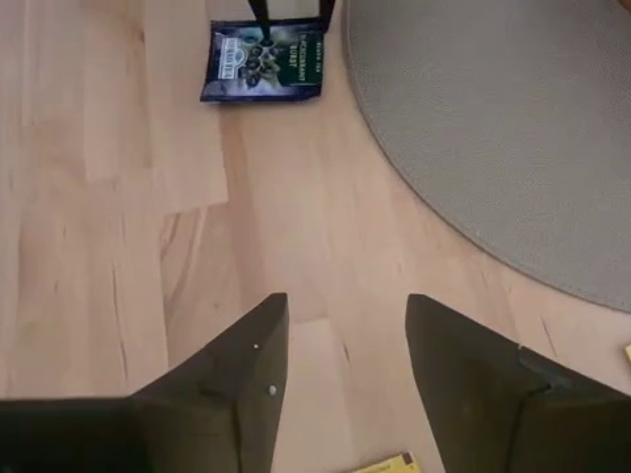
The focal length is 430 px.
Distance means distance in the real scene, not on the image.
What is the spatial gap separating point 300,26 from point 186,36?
0.264 feet

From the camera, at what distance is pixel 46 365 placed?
0.241 metres

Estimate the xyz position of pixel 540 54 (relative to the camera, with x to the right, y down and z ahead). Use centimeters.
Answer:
(13.4, -10.8, 25.4)

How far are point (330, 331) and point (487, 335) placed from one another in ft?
0.498

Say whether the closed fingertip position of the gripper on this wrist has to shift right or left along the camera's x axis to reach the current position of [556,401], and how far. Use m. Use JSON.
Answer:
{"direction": "right", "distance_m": 0.022}

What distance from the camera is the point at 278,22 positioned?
0.927ft

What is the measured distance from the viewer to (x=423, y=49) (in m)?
0.265

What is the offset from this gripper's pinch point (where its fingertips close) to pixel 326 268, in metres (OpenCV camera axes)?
(-0.004, -0.002, 0.127)

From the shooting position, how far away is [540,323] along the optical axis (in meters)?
0.215

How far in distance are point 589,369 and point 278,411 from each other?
0.610 feet

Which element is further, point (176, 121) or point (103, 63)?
point (103, 63)

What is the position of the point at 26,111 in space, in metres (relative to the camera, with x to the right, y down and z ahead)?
(-0.201, -0.087, 0.293)

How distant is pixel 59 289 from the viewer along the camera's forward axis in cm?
25.3

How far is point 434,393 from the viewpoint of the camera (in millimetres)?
88

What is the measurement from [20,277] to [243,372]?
25.8 centimetres

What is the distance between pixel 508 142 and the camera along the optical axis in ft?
0.793

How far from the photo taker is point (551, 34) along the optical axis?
0.841 ft

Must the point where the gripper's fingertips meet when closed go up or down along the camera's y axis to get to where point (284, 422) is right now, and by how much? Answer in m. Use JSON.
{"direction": "down", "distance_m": 0.076}

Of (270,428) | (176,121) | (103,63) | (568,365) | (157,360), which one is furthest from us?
(103,63)

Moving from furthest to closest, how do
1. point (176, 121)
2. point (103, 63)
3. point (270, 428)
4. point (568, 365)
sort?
point (103, 63) > point (176, 121) > point (568, 365) > point (270, 428)

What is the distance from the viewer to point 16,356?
24.5 centimetres

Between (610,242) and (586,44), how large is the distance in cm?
12.1

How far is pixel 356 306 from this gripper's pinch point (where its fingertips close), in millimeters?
121

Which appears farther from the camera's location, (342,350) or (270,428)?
(342,350)

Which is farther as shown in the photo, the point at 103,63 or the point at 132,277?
the point at 103,63

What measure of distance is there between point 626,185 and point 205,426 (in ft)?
0.848

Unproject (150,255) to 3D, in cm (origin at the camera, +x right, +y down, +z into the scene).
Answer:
(-9.8, 1.1, 25.2)
